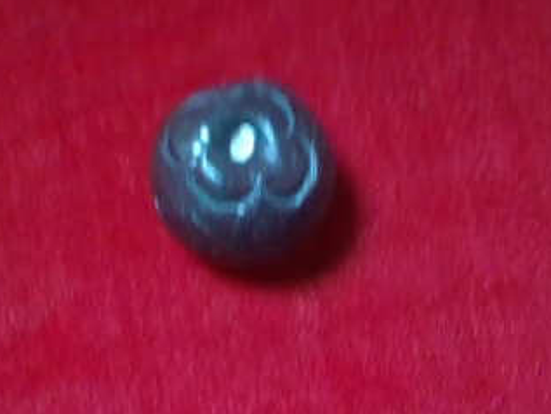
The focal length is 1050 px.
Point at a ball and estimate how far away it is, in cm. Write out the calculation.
Location: (244, 174)
Edges: (180, 103), (304, 242)
Span in pixels = √((304 - 180)² + (242 - 103)²) = 186 px
Actual span ≈ 5.7 cm
Depth = focal length × actual span / span in pixels = 1050 × 5.7 / 186 = 32.2 cm
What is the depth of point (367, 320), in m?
0.360
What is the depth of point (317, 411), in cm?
35.4
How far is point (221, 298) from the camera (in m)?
0.361
